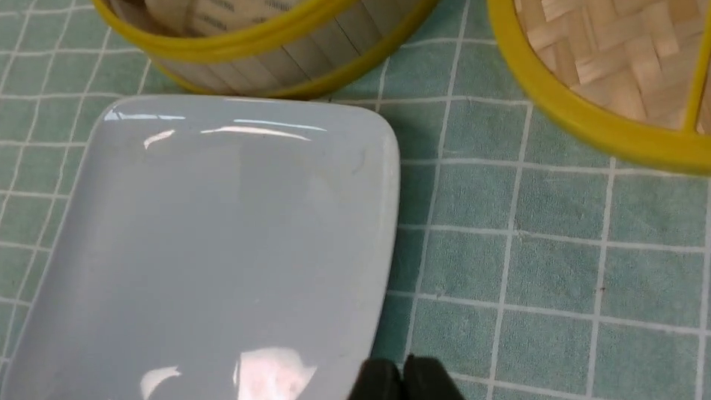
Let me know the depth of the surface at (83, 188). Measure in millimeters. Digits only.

475

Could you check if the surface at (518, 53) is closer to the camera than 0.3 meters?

no

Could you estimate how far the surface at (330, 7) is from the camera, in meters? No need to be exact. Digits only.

0.38

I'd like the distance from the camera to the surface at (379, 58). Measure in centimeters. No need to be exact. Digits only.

43

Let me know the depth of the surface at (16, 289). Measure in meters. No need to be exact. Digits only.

0.50

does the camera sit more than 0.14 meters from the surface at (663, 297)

yes

